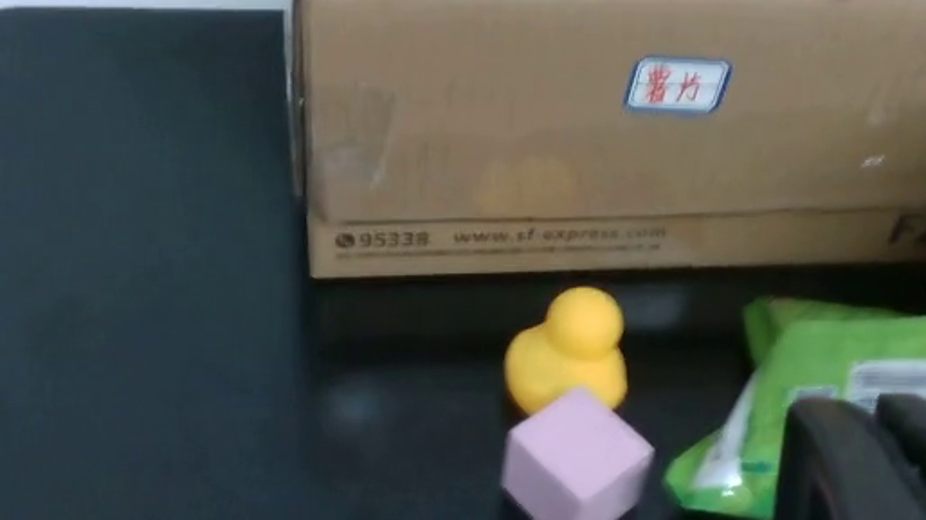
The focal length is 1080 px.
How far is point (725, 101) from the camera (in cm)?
41.9
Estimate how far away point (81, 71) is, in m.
0.576
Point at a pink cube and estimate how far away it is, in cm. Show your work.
Position in the image: (577, 465)
Edges: (528, 419), (622, 514)
Span in pixels = √((622 − 528)² + (514 − 419)²) = 134 px
Actual span ≈ 4.7 cm
Distance = focal length × actual span ÷ span in pixels = 1080 × 4.7 ÷ 134 = 37.9 cm
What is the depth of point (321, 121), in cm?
40.5
